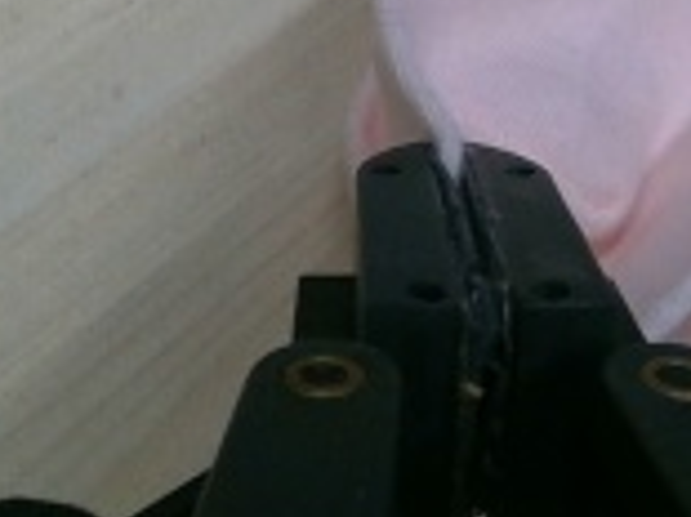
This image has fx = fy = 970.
more remote of point x=287, y=171 and point x=176, y=514:
Point x=287, y=171
point x=104, y=336 observed depth:
13.1cm
viewer distance to point x=657, y=109:
14.3cm
